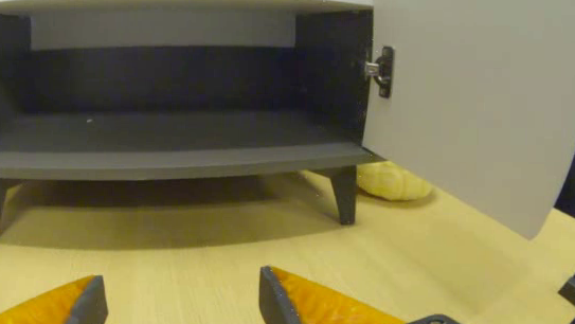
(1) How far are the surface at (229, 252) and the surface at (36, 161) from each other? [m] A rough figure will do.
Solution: 0.25
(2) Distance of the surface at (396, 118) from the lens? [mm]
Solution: 364
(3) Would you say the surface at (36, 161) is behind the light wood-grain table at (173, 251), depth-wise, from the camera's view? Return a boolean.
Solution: false
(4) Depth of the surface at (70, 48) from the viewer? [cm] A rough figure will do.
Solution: 45
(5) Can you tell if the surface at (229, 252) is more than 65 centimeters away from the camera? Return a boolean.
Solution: false
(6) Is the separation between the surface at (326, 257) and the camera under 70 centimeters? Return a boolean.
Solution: true
